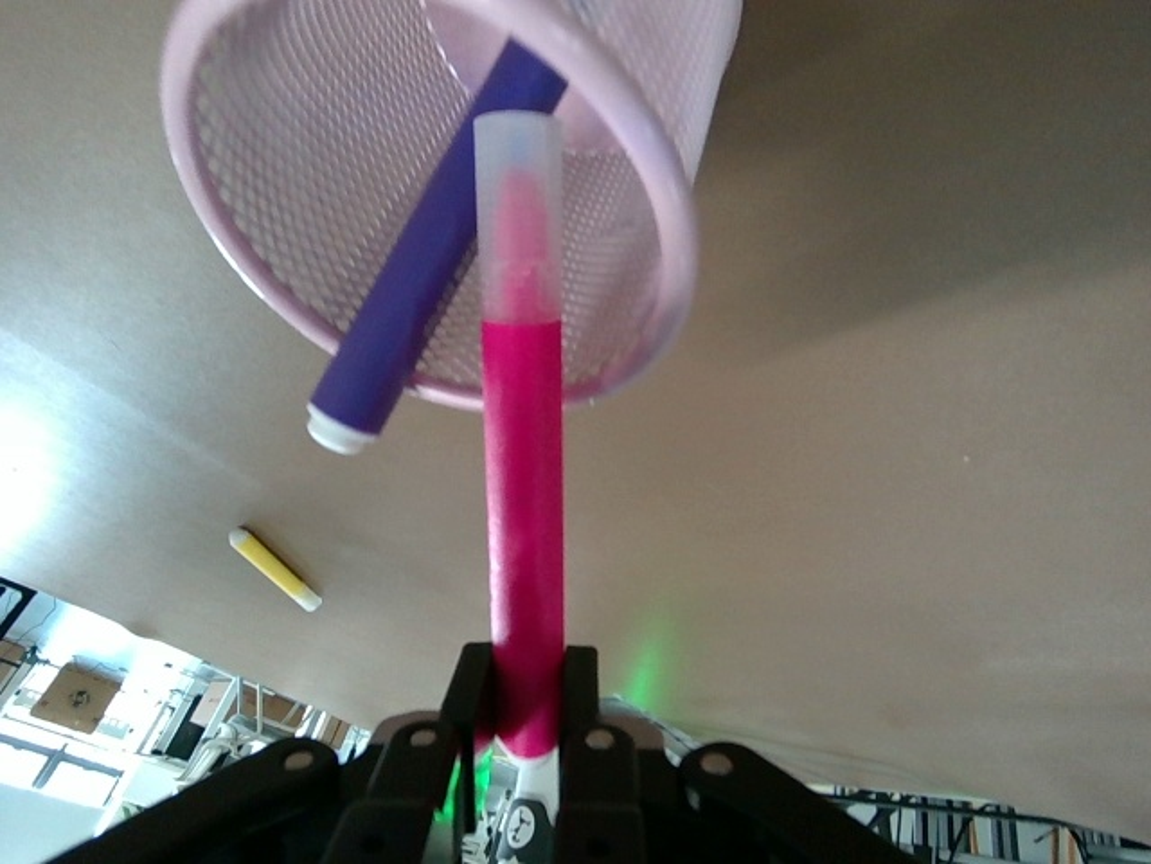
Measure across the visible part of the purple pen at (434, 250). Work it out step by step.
Physical span ≈ 1.3 cm
Endpoints: (401, 233), (461, 265)
Span in the image = √((461 − 401)² + (265 − 233)²) = 68 px
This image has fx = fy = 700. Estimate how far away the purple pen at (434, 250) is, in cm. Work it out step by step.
Distance = focal length × physical span / span in the image = 700 × 1.3 / 68 = 13.4 cm
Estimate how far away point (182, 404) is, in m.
0.402
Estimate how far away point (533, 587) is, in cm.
13.2
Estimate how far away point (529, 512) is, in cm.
12.7
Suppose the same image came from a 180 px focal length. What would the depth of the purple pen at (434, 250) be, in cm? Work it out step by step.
Distance = focal length × physical span / span in the image = 180 × 1.3 / 68 = 3.4 cm
